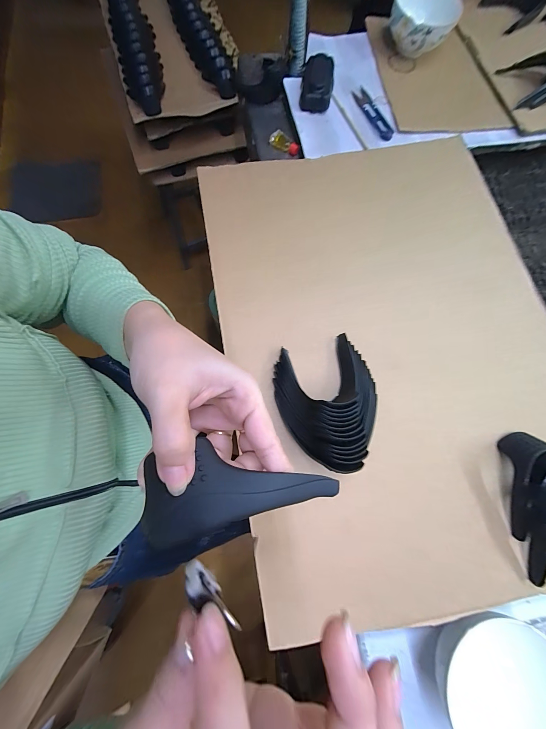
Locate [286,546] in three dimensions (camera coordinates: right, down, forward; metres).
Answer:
(0.013, 0.178, 0.272)

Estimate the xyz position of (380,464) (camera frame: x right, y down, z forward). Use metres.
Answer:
(0.112, 0.104, 0.292)

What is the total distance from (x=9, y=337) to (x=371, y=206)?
0.43 metres

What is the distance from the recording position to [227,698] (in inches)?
3.68

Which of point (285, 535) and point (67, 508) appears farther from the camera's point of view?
point (285, 535)

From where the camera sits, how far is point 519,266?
1.151 ft

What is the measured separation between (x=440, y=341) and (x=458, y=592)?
253 mm

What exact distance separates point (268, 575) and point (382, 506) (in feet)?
0.43

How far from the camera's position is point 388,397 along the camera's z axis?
309mm

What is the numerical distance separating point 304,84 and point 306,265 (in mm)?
339

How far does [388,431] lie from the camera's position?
300 millimetres

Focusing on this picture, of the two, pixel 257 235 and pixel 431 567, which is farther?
pixel 257 235

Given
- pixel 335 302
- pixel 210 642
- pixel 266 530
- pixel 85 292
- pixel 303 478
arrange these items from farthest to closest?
pixel 335 302 → pixel 266 530 → pixel 85 292 → pixel 303 478 → pixel 210 642

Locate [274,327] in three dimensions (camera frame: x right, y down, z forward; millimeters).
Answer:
(0, -46, 334)

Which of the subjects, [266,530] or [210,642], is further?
[266,530]

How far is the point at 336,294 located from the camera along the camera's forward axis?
0.35 meters

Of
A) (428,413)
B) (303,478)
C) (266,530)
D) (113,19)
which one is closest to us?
(303,478)

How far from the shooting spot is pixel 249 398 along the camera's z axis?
0.549 feet

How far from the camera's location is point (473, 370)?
1.082ft

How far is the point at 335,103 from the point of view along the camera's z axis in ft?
1.52

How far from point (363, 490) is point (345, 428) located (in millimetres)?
85

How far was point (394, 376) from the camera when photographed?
0.32 metres

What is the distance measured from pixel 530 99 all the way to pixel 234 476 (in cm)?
75.4
